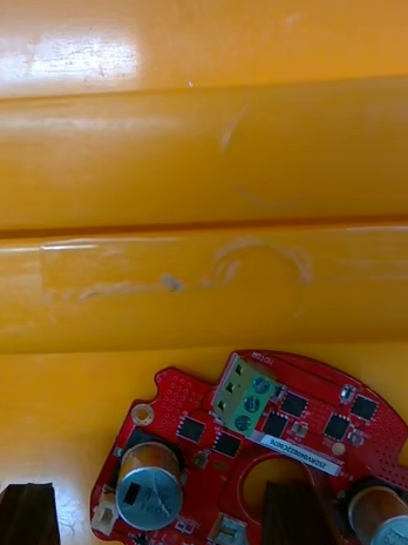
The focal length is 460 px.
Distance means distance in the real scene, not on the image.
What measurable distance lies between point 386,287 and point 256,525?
0.097 m

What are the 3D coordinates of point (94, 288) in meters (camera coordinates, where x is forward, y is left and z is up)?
(0.055, 0.013, -0.002)

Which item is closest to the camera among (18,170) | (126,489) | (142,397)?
(18,170)

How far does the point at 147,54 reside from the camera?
11.0cm

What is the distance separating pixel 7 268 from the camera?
0.054m

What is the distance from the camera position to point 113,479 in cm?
12.2

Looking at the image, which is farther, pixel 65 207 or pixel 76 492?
pixel 76 492

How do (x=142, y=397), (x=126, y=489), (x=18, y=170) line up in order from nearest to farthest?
1. (x=18, y=170)
2. (x=126, y=489)
3. (x=142, y=397)

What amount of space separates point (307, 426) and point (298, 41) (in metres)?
0.098

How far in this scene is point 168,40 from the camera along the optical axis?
0.109 meters

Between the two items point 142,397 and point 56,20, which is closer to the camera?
point 56,20

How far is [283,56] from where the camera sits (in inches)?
4.40

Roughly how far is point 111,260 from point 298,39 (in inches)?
3.32

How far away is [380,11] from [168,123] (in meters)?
0.085

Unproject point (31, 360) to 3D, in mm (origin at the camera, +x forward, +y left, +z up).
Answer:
(124, 48, -24)

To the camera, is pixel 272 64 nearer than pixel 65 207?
No

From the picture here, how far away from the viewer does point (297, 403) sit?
0.413 feet

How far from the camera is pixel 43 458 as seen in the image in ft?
0.427

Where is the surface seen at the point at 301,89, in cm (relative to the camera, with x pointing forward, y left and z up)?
(5.3, -1.1, 2.0)

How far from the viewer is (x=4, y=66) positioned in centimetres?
10.8

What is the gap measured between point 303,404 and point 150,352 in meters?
0.043

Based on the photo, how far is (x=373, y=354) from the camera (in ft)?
0.420

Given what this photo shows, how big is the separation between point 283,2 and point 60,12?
5.2 cm
